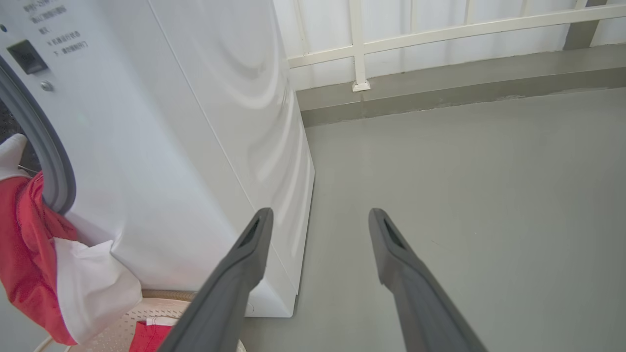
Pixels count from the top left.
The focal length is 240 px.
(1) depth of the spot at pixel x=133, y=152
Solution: Somewhere near 20.9 centimetres.
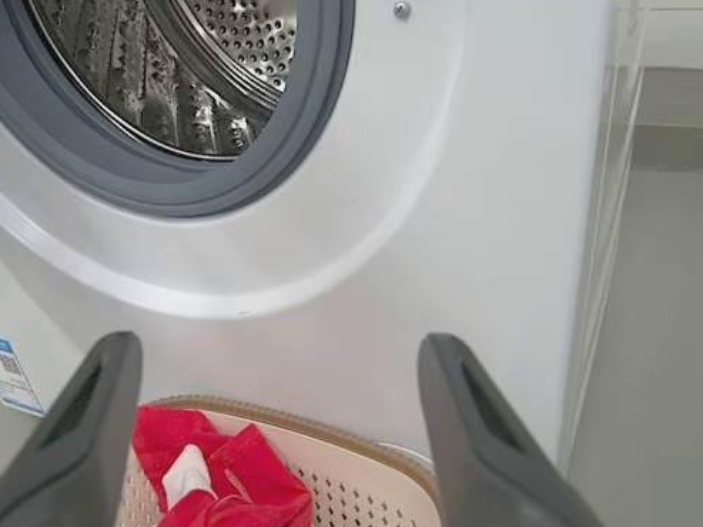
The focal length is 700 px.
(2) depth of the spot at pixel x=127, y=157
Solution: Somewhere near 56.8 centimetres.
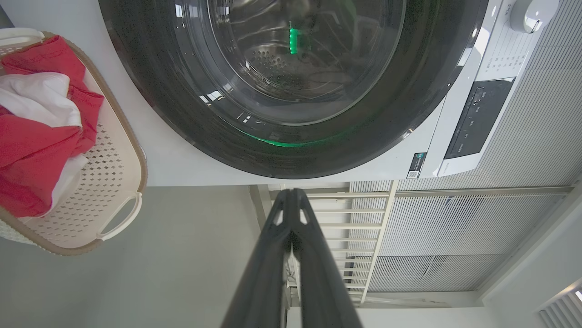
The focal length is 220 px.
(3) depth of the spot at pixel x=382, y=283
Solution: Somewhere near 225.6 centimetres.
